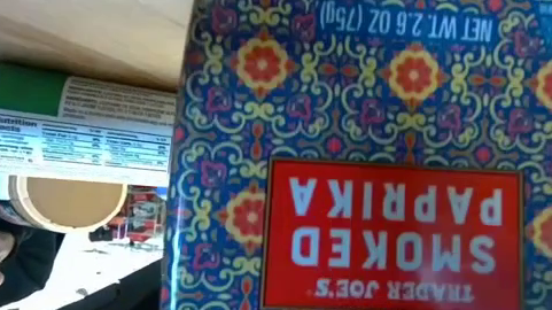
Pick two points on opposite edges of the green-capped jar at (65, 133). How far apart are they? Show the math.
Actual span ≈ 3.2 cm
Endpoints: (61, 177), (71, 76)
Span in the image = √((71 - 61)² + (177 - 76)²) = 101 px
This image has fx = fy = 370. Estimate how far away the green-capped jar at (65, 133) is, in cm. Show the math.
Depth = focal length × actual span / span in the image = 370 × 3.2 / 101 = 11.7 cm
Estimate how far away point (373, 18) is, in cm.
5.7
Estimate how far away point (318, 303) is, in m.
0.06
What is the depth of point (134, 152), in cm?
11.9
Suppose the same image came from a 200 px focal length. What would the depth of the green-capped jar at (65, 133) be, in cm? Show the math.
Depth = focal length × actual span / span in the image = 200 × 3.2 / 101 = 6.3 cm
